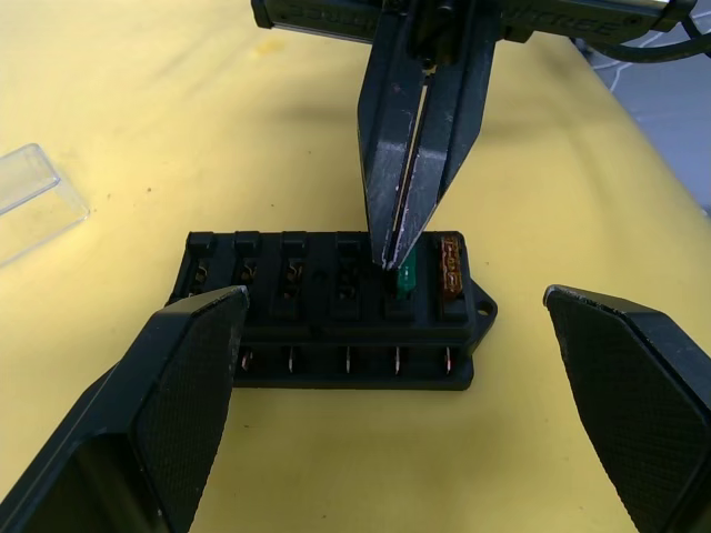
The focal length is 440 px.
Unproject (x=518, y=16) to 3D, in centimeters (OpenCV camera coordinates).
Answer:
(4.9, -7.5, 12.9)

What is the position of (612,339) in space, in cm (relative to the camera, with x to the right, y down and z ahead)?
(4.6, 1.3, 7.7)

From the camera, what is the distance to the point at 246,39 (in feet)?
0.885

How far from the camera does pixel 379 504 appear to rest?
0.391ft

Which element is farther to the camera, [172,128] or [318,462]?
[172,128]

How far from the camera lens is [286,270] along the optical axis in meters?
0.135

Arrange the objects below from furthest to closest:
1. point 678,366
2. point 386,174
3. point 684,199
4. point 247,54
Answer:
point 247,54 → point 684,199 → point 386,174 → point 678,366

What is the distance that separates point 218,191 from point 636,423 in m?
0.176

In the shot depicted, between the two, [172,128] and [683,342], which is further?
[172,128]

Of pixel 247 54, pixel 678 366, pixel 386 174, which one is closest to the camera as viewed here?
pixel 678 366

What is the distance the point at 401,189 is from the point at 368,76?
32 millimetres

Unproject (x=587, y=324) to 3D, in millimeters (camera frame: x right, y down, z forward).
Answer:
(46, 11, 85)

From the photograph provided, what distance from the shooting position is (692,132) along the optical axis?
0.196 meters

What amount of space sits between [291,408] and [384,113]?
9.1 centimetres

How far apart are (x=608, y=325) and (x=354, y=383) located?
0.257 ft

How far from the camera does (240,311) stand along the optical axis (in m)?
0.098

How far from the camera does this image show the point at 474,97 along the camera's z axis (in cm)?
11.1

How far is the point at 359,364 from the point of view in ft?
0.455

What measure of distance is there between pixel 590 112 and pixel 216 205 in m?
0.184

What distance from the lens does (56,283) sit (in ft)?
0.569

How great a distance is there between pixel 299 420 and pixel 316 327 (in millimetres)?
32

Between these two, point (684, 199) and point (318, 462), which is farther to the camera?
point (684, 199)

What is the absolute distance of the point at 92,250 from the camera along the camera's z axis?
18.2 cm
